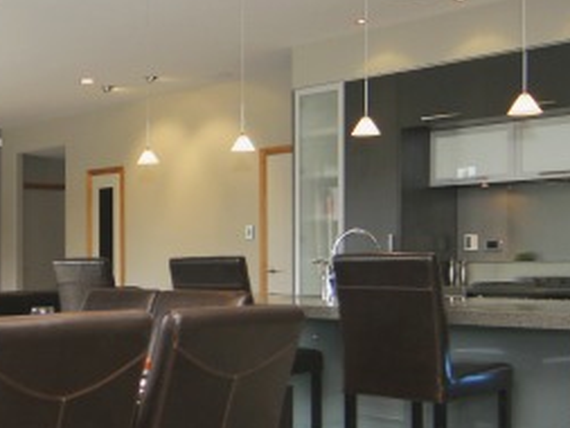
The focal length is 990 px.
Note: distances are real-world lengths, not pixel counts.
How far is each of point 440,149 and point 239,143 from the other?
64.8 inches

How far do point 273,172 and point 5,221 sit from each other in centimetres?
412

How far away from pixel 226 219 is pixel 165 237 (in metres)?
0.84

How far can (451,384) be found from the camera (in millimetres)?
3510

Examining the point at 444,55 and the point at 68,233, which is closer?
the point at 444,55

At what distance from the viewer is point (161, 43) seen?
23.8 ft

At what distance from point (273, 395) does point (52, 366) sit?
709mm

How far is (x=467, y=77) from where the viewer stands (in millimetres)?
6640

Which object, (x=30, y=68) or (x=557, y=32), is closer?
(x=557, y=32)

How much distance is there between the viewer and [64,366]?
1724 millimetres

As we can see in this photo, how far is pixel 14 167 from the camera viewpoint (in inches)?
439

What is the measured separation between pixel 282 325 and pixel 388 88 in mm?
4990

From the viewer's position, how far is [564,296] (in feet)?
20.9

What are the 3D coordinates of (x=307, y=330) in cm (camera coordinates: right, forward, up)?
(9, 444, -51)

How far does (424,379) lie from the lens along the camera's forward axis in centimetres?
353

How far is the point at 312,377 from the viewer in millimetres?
4235

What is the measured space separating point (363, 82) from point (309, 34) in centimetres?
51

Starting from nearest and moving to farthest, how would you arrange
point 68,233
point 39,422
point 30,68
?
point 39,422 < point 30,68 < point 68,233

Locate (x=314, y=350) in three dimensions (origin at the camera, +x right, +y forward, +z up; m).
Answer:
(0.12, 4.31, -0.59)

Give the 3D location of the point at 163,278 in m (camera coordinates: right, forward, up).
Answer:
(-1.16, 9.41, -0.61)

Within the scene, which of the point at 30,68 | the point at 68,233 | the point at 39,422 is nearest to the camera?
the point at 39,422

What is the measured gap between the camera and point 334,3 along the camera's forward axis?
20.9 ft
